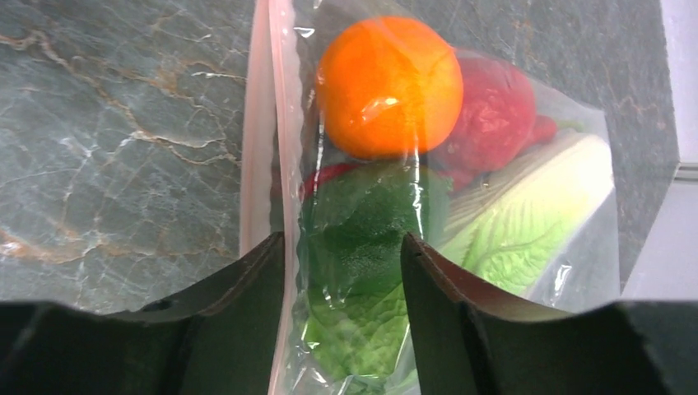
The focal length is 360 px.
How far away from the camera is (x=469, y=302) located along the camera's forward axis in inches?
2.99

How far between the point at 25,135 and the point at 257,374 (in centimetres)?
13.1

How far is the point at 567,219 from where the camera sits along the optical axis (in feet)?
0.807

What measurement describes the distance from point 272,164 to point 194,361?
0.480 feet

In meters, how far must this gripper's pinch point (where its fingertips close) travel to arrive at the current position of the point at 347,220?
0.014

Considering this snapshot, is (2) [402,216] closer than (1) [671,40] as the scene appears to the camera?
Yes

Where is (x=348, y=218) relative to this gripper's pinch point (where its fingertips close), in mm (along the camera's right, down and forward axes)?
(2, -8, 12)

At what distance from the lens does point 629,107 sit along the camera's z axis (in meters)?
0.475

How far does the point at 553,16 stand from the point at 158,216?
0.383 m

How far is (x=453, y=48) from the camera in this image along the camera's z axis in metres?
0.268

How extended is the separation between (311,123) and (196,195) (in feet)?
0.237

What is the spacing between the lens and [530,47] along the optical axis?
0.324 metres

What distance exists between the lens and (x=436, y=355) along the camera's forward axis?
0.093 m

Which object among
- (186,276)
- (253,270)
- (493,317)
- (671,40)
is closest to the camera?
(493,317)

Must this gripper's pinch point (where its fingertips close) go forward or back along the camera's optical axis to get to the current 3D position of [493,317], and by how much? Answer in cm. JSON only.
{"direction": "back", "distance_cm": 8.9}

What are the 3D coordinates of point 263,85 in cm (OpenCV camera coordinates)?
(-4.5, -6.0, 19.0)

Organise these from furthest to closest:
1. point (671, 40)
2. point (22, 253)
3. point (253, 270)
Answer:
point (671, 40)
point (22, 253)
point (253, 270)

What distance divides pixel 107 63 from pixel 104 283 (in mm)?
97

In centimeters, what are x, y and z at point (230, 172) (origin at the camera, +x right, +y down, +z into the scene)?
(-6.1, -1.4, 18.6)

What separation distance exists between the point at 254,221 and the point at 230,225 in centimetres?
1.3

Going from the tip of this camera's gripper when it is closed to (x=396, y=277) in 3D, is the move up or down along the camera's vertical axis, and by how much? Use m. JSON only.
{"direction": "down", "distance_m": 0.020}

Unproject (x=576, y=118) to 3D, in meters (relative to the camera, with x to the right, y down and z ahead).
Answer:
(0.251, -0.087, 0.386)

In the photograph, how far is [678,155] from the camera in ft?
2.064

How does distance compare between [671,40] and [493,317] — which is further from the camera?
[671,40]

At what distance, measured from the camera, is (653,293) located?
56.8 cm

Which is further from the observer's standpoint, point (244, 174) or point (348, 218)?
point (244, 174)

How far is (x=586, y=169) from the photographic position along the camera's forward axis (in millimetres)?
269
